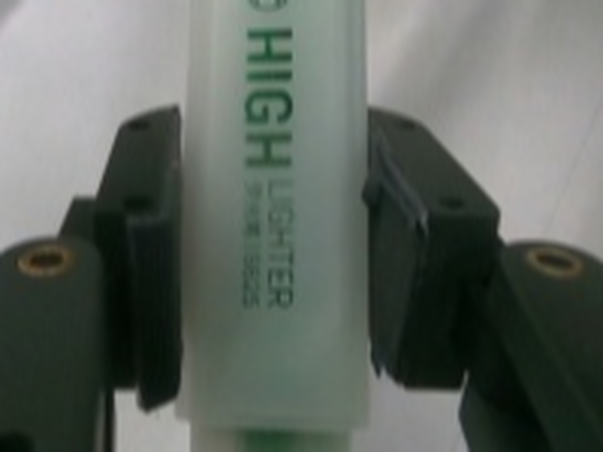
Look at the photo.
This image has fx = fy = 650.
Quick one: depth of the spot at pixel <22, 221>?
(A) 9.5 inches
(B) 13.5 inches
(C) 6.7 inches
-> (C)
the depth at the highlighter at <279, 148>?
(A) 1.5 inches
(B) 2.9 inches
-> (B)
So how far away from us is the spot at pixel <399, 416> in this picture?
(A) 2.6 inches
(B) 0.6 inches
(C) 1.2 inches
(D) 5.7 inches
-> (D)
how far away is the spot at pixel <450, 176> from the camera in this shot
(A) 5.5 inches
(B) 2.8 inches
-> (B)
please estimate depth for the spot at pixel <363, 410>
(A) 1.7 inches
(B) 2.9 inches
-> (B)
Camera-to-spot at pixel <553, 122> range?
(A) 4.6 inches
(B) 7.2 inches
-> (B)
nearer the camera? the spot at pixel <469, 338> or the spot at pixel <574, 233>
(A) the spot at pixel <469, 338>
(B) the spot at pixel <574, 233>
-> (A)
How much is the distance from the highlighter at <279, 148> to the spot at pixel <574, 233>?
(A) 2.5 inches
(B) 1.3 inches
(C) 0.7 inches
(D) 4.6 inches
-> (D)
